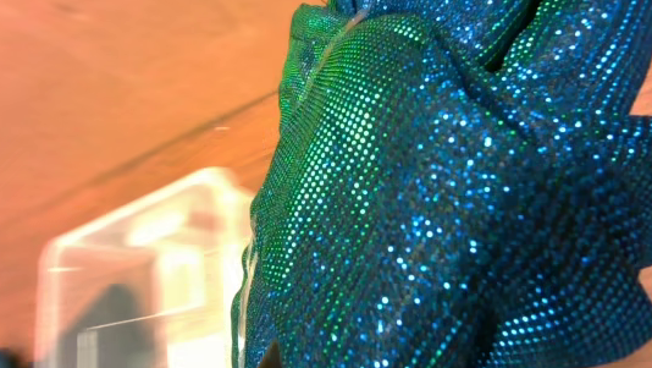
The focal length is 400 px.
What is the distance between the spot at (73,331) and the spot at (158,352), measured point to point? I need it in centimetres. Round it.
About 10 cm.
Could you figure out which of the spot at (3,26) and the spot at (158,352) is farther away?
The spot at (158,352).
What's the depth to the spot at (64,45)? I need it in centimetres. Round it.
About 39 cm.
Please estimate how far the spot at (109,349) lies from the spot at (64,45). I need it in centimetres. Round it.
About 33 cm.
